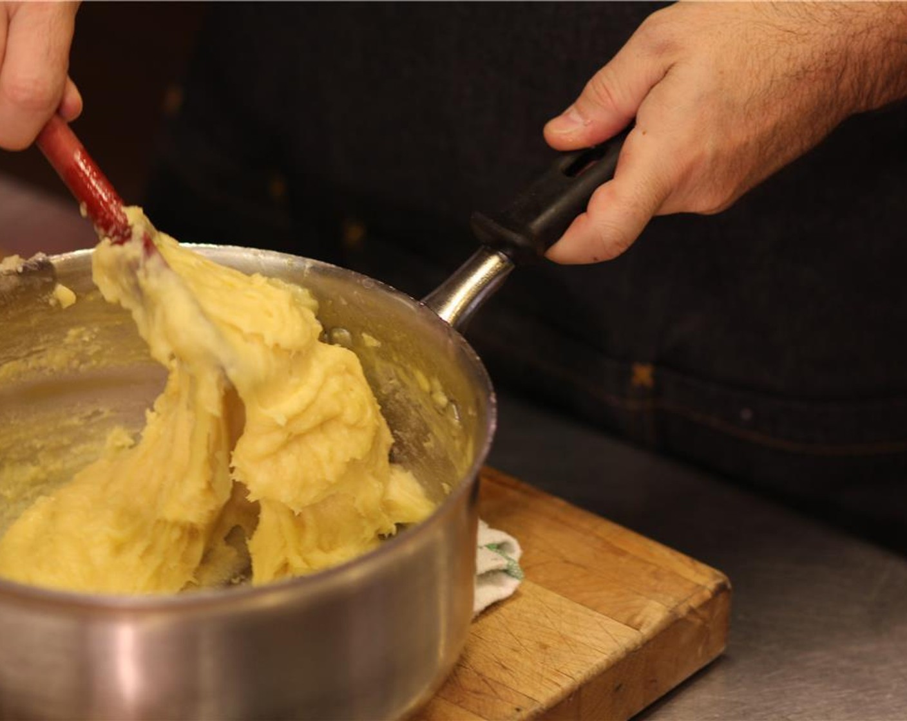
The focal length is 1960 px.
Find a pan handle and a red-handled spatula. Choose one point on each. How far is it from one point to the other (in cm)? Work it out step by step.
Pan handle: pixel (524, 228), depth ≈ 92.8 cm
Red-handled spatula: pixel (87, 182), depth ≈ 89.4 cm
Offset across the image ≈ 20.2 cm
Depth offset = 92.8 - 89.4 = 3.4 cm
Total distance = √(offset across the image² + depth offset²) = √(20.2² + 3.4²) = 20.5 cm
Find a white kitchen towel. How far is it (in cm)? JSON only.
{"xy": [495, 567], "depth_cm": 95.5}
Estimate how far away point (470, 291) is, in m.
0.928
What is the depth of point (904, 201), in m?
1.138
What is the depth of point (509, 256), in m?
0.935
